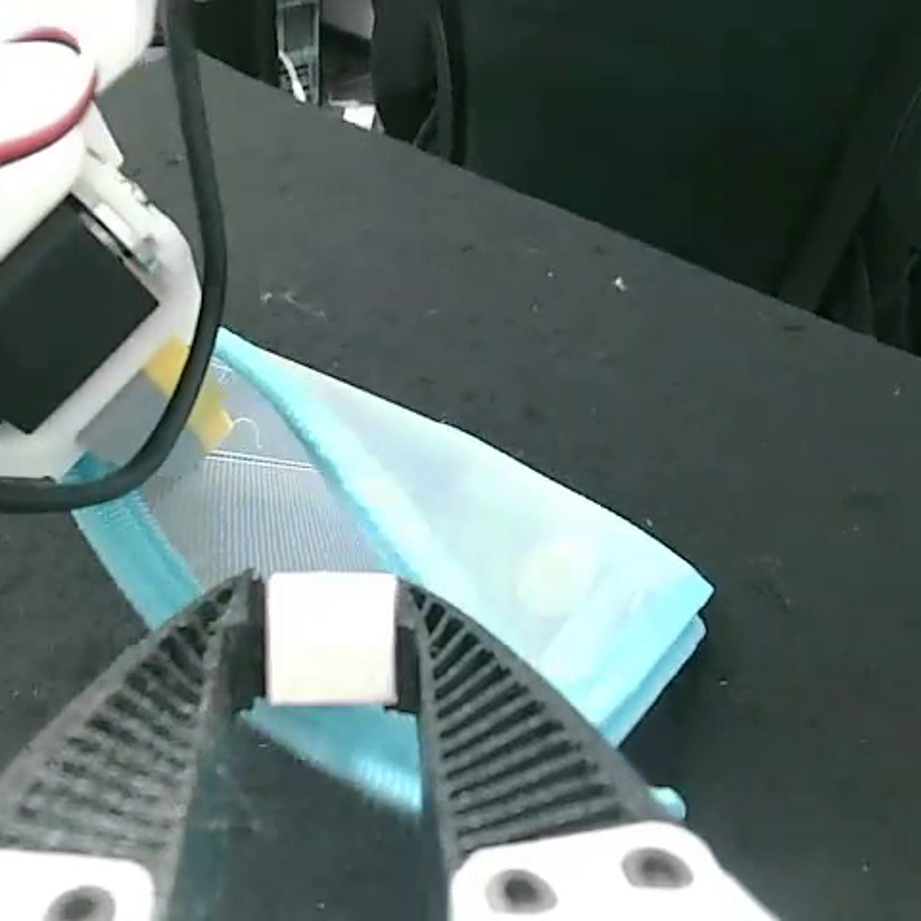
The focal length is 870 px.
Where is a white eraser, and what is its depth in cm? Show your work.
Location: (330, 639)
Opposite edges: (332, 572), (332, 705)
Span in pixels = 705 − 572 = 133 px
Physical span ≈ 2.0 cm
Distance from the camera = focal length × physical span ÷ span in pixels = 870 × 2.0 ÷ 133 = 13.1 cm
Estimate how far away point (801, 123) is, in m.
0.57
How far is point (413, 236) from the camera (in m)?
0.45
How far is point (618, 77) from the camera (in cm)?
62.2
